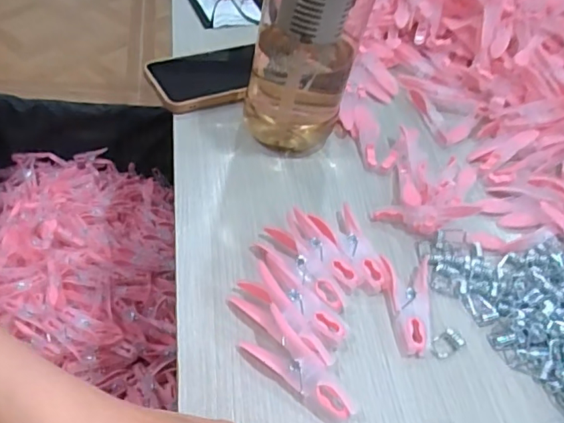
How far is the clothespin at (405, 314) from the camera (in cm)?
36.1
